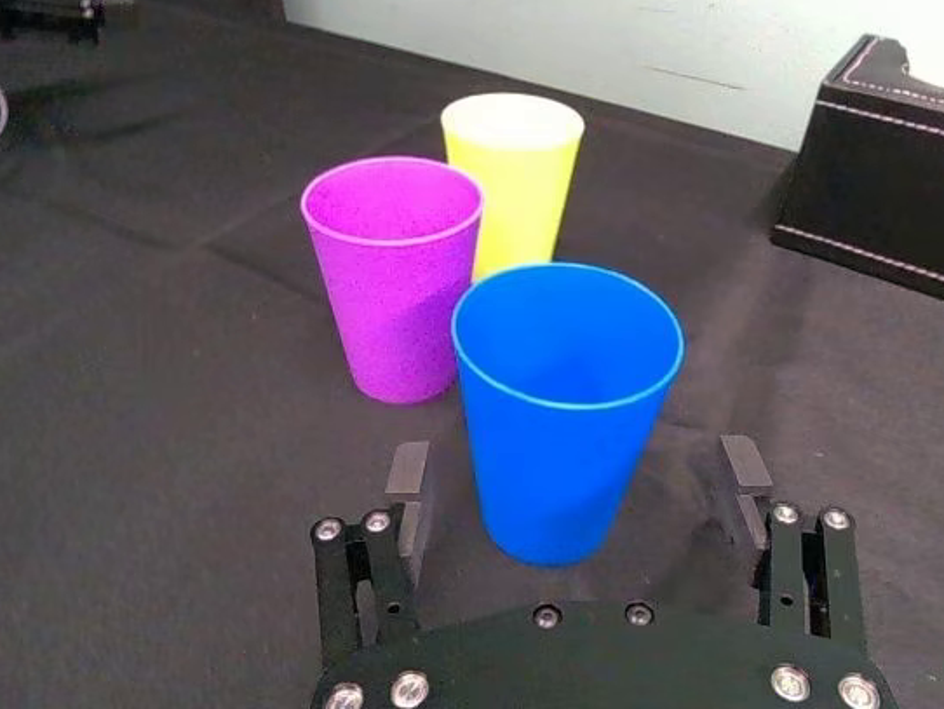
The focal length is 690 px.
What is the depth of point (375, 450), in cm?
25.3
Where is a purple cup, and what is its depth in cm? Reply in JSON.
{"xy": [394, 279], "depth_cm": 22.9}
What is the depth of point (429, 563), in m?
0.218
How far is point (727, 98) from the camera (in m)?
0.769
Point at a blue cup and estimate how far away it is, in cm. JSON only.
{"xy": [568, 408], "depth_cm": 16.1}
